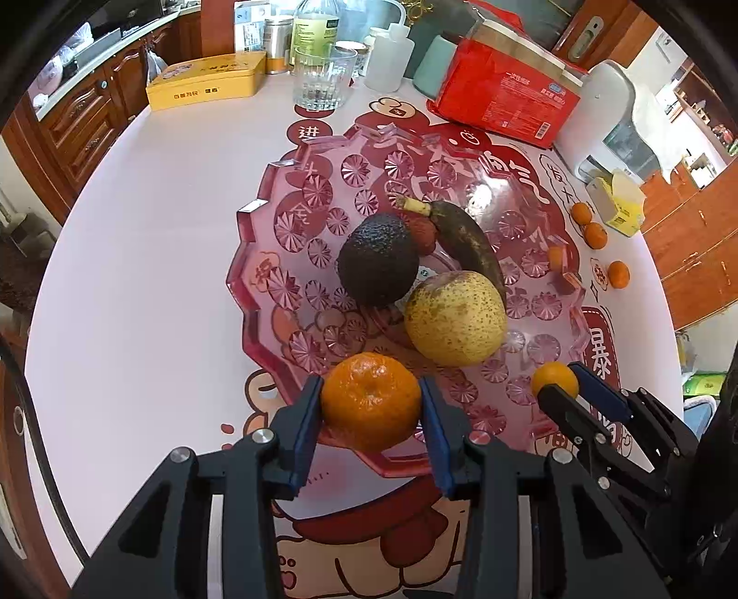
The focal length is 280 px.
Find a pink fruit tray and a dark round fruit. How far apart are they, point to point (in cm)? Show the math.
Pink fruit tray: at (303, 323), depth ≈ 17.0 cm
Dark round fruit: at (377, 258), depth ≈ 17.8 cm
Difference in the image plane ≈ 6.1 cm
Depth difference = 17.8 - 17.0 = 0.8 cm
Distance = √(difference in the image plane² + depth difference²) = √(6.1² + 0.8²) = 6.2 cm
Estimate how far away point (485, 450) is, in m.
0.070
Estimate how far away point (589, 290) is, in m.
0.310
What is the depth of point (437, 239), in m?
0.234
